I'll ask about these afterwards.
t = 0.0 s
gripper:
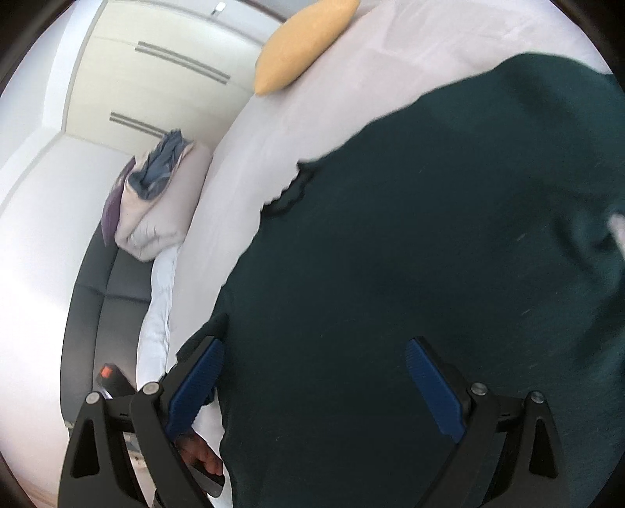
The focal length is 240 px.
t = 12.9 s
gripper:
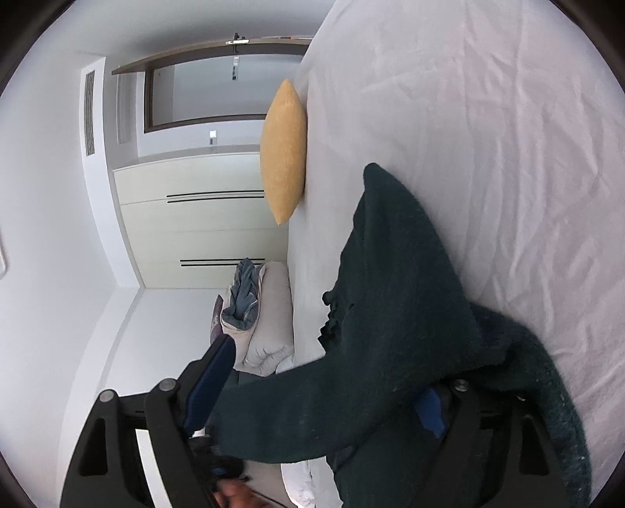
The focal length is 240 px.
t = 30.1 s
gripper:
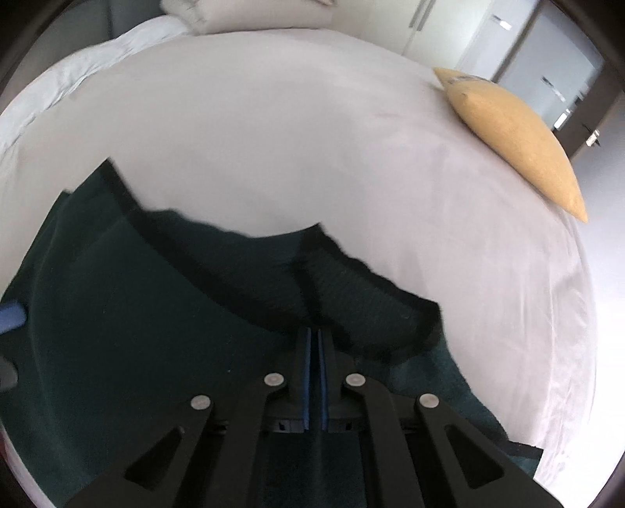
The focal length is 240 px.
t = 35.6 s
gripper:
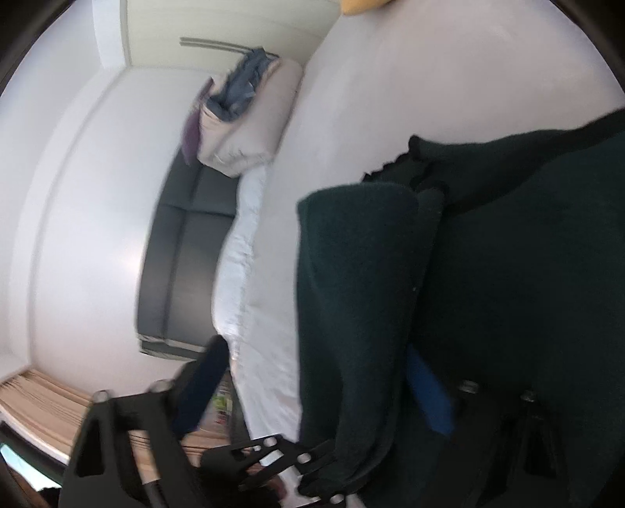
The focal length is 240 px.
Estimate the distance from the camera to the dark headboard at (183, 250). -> Close to 133.9 cm.
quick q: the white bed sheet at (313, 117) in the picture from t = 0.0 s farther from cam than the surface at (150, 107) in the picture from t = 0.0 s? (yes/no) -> No
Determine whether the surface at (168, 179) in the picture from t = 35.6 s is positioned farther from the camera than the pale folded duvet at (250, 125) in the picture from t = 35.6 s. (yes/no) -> Yes
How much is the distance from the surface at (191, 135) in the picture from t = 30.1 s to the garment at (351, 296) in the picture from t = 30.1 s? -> It comes to 18.7 cm.
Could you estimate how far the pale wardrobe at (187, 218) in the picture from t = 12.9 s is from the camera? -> It's 213.3 cm away.
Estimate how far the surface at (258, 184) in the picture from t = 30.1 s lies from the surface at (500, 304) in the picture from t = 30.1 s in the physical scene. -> Straight line: 20.3 cm.
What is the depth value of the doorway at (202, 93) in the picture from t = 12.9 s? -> That's 243.6 cm.
